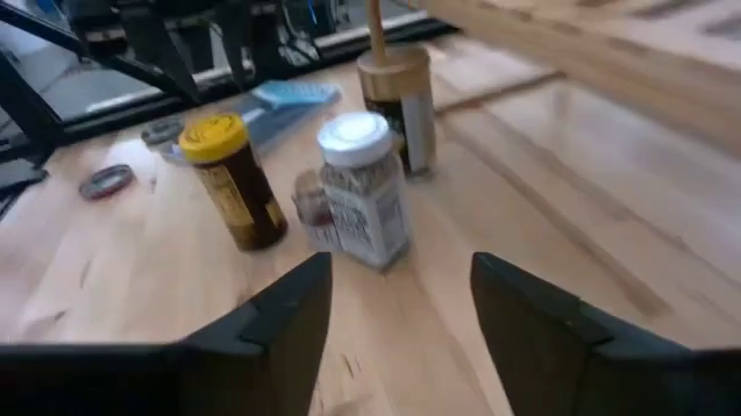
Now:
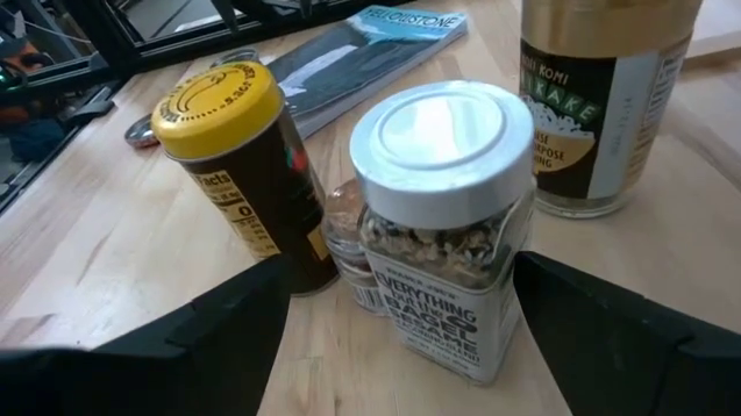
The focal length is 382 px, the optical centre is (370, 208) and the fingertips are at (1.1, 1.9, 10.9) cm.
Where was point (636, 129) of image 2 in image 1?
[421, 132]
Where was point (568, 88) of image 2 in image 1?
[386, 114]
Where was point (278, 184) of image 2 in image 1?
[251, 174]
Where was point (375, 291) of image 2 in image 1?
[319, 231]
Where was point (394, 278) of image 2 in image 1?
[335, 200]
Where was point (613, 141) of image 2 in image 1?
[413, 138]
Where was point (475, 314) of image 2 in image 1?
[364, 211]
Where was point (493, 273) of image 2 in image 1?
[372, 186]
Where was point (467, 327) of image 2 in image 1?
[363, 222]
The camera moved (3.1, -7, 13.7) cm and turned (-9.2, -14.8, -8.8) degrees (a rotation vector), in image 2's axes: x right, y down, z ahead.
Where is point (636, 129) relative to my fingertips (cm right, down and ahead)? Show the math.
Same point in image 1: (421, 132)
Lens distortion: small
Without the rotation = (421, 132) rotated by (9.2, 14.8, 8.8) degrees = (550, 75)
Parallax in x = 550 - 636 = -86 px
Pixels from centre = 550 - 370 = 180 px
Depth = (focal length · move right - pixels from centre · move ahead) / parallax = (382 · 3.1 - 180 · 13.7) / (-86) = (1184.2 - 2466) / (-86) = -1281.8 / (-86) = 14.9 cm
Right of the camera ≈ 10.5 cm
Down from the camera ≈ -3.2 cm
From the fingertips = (right, down, depth) - fingertips = (10.5, -3.2, 14.9) - (1.1, 1.9, 10.9) = (9.4, -5.1, 4.0) cm
Would the fingertips close on that exact spot? no
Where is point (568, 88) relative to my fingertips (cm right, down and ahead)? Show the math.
Same point in image 1: (386, 114)
Lens distortion: small
Without the rotation = (386, 114) rotated by (9.2, 14.8, 8.8) degrees = (513, 51)
Parallax in x = 513 - 568 = -55 px
Pixels from centre = 513 - 370 = 143 px
Depth = (focal length · move right - pixels from centre · move ahead) / parallax = (382 · 3.1 - 143 · 13.7) / (-55) = (1184.2 - 1959.1) / (-55) = -774.9 / (-55) = 14.1 cm
Right of the camera = (x - centre x) · depth / focal length = (568 - 370) · 14.1 / 382 = 7.3 cm
Down from the camera = (y - centre y) · depth / focal length = (88 - 208) · 14.1 / 382 = -4.4 cm
From the fingertips = (right, down, depth) - fingertips = (7.3, -4.4, 14.1) - (1.1, 1.9, 10.9) = (6.2, -6.3, 3.2) cm
Would the fingertips close on that exact spot? no
